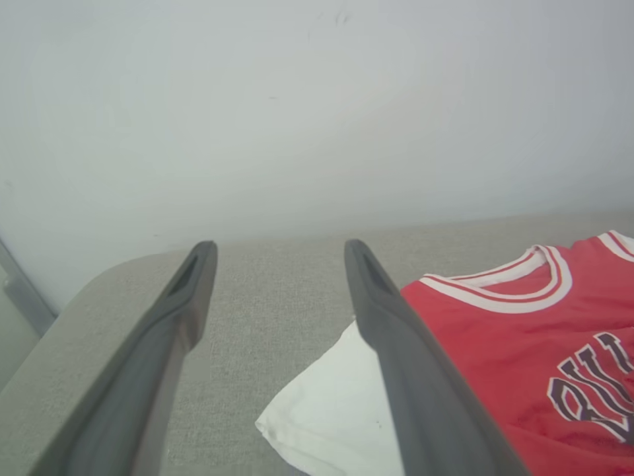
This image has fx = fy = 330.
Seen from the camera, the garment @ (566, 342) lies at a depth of 0.27 meters.
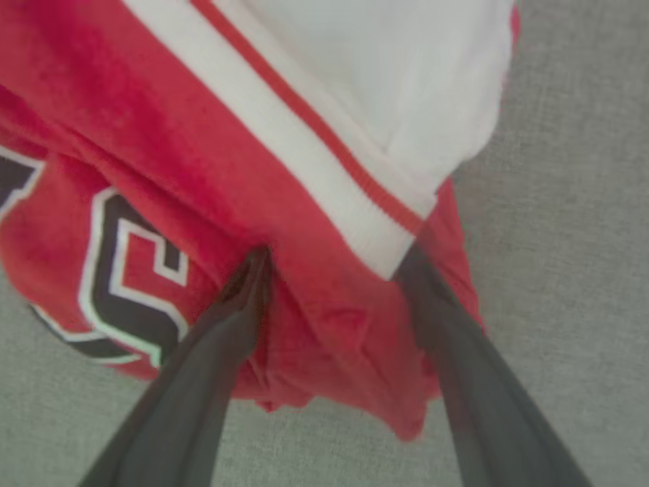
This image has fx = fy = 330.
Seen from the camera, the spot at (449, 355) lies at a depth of 0.07 meters.
